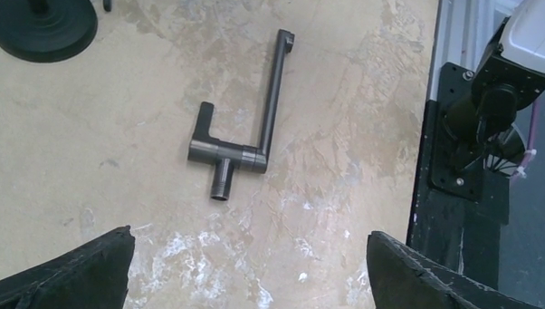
**Who's farther from the camera here, point (453, 118) or point (30, 121)?**
Point (453, 118).

**Who's farther from the camera here, point (138, 254) or point (131, 47)?**
Point (131, 47).

**Who's farther from the camera here, point (394, 149) or point (22, 230)?**
Point (394, 149).

**What depth would a depth sensor at the camera report for point (262, 178)?**
43.0 cm.

**Measure point (30, 121) to point (138, 254), straight line.**
17.8 cm.

**So how far is point (22, 230) from point (131, 47)?**
23.2 cm.

**Give an estimate of the distance between point (262, 178) and point (394, 149).**
17.7 cm.

